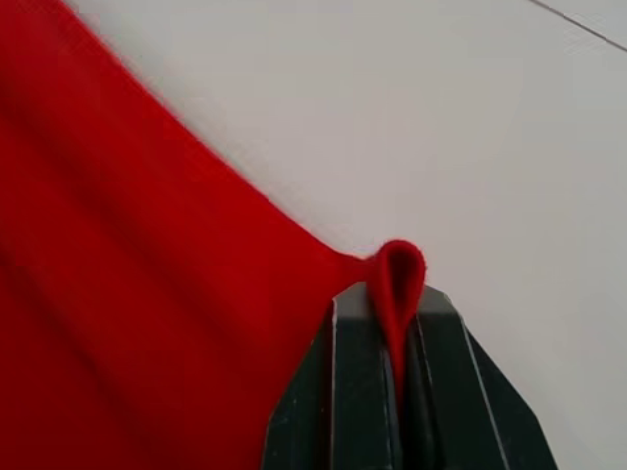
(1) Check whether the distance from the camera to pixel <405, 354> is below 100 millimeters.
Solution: yes
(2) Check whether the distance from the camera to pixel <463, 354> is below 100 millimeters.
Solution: yes
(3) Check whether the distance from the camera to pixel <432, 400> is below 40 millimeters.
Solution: no
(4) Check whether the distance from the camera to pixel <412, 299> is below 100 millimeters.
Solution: yes
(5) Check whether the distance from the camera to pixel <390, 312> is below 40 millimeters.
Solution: no
